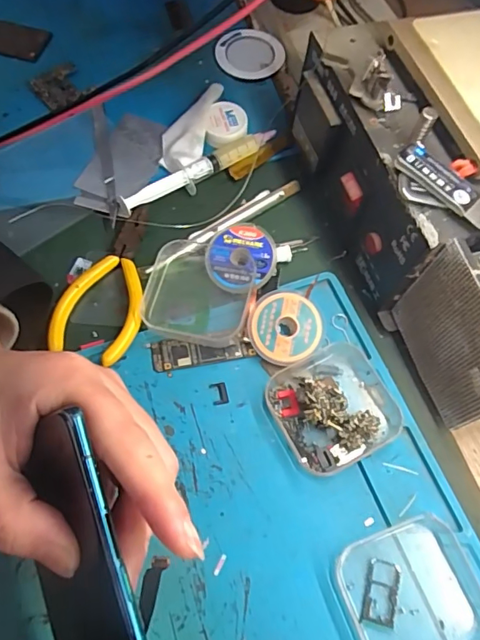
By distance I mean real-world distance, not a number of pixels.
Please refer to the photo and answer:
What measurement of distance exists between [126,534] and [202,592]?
82mm

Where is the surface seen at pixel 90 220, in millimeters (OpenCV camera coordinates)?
(-102, -68, 333)

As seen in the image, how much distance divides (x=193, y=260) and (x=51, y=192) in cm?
11.5

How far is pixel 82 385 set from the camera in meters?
0.190

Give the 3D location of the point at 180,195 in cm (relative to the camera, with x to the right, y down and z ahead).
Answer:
(-4.2, -8.9, 35.1)

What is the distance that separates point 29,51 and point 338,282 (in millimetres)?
317

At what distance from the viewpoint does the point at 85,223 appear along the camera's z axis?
331 mm

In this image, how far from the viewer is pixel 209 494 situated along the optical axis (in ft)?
0.863

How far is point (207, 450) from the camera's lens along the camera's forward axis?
273mm

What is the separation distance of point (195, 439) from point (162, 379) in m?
0.041

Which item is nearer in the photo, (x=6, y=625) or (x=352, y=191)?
(x=6, y=625)

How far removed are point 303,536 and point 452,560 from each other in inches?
3.06

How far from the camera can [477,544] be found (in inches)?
10.09

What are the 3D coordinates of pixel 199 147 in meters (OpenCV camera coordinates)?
(-0.029, -0.126, 0.358)

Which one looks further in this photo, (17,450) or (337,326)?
(337,326)

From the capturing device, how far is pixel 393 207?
263 mm

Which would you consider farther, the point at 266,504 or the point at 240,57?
the point at 240,57

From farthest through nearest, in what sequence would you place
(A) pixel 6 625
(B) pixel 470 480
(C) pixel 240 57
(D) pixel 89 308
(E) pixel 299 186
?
1. (C) pixel 240 57
2. (E) pixel 299 186
3. (D) pixel 89 308
4. (B) pixel 470 480
5. (A) pixel 6 625

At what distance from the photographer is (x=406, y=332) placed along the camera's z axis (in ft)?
0.964

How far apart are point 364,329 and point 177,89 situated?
0.265 m

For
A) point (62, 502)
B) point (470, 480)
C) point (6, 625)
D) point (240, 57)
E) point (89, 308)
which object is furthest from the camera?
point (240, 57)

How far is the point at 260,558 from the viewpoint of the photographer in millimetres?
251

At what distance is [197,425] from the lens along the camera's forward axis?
0.280 metres
